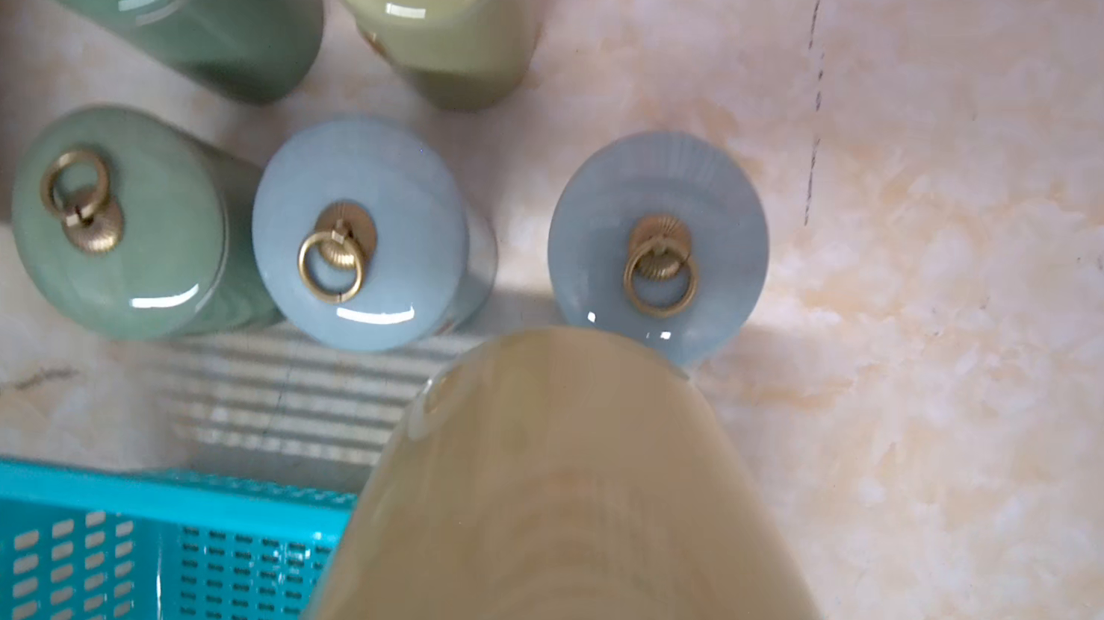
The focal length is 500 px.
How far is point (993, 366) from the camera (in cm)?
27.0
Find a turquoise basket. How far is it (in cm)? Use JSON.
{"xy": [63, 612], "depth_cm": 24.8}
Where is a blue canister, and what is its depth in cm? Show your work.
Location: (660, 223)
Edges: (559, 203), (765, 279)
Apparent size = sqrt((765 - 559)^2 + (279 - 203)^2) = 220 px
Actual size ≈ 7.9 cm
Distance = focal length * actual size / apparent size = 500 * 7.9 / 220 = 18.0 cm
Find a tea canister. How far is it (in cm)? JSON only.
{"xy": [132, 204], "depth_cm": 18.2}
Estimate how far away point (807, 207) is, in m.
0.27
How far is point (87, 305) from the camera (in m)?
0.19
